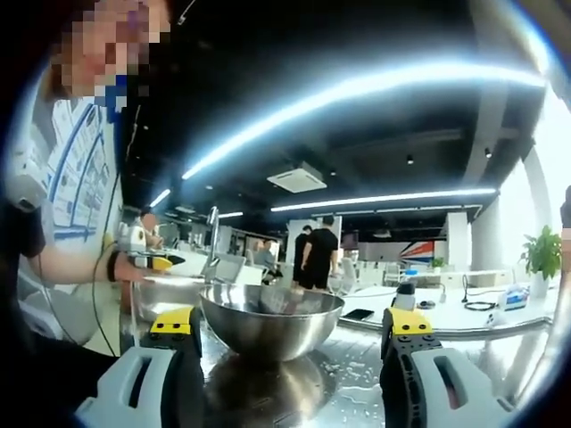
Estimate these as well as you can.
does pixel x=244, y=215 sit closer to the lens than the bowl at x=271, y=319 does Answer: No.
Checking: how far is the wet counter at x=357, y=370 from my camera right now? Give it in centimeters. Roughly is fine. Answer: 18 centimeters.
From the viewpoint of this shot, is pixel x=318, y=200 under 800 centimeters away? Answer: Yes.
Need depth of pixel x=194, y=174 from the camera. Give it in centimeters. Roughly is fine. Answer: 375 centimeters.
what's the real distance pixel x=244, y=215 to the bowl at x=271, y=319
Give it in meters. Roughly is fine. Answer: 5.84 meters.
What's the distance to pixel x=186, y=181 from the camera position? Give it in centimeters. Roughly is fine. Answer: 408 centimeters.
